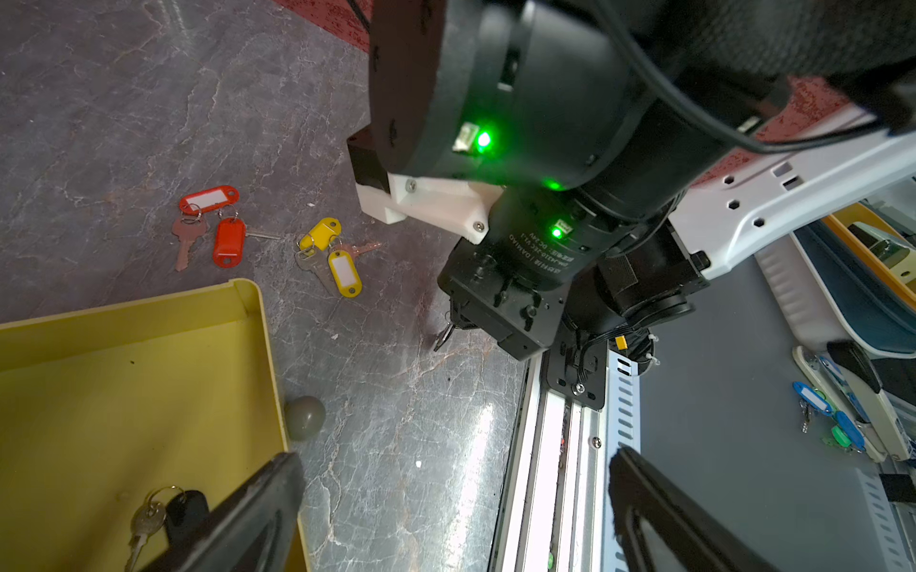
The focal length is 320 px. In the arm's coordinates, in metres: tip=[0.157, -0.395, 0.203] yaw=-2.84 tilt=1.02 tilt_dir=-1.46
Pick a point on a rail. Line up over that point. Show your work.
Rail: at (555, 446)
Where the gripper would land: (381, 474)
Gap right in the image ≈ 0.164 m
Gap up in the image ≈ 0.022 m
Image right, in the arm's axes = (cos(yaw), sin(yaw)) = (cos(-2.84), sin(-2.84)) = (-0.955, -0.297)
Image up, in the arm's axes = (-sin(yaw), cos(yaw)) = (0.297, -0.955)
Move = gap right × image right + gap up × image up = 0.164 × (-0.955, -0.297) + 0.022 × (0.297, -0.955) = (-0.150, -0.070) m
Target = tip + move = (0.157, -0.395) + (-0.150, -0.070) = (0.007, -0.465) m
Length of the move = √((-0.150)² + (-0.070)²) = 0.166 m
Lined up already (within 0.02 m)? 0.166 ≥ 0.02, so no
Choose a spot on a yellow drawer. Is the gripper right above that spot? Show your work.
Yellow drawer: at (124, 386)
Where the gripper would land: (381, 474)
Gap right in the image ≈ -0.185 m
Gap up in the image ≈ 0.050 m
Image right, in the arm's axes = (cos(yaw), sin(yaw)) = (cos(-2.84), sin(-2.84)) = (-0.955, -0.297)
Image up, in the arm's axes = (-sin(yaw), cos(yaw)) = (0.297, -0.955)
Move = gap right × image right + gap up × image up = -0.185 × (-0.955, -0.297) + 0.050 × (0.297, -0.955) = (0.192, 0.007) m
Target = tip + move = (0.157, -0.395) + (0.192, 0.007) = (0.349, -0.388) m
Length of the move = √(0.192² + 0.007²) = 0.192 m
Lined up (within 0.02 m)? 0.192 ≥ 0.02, so no
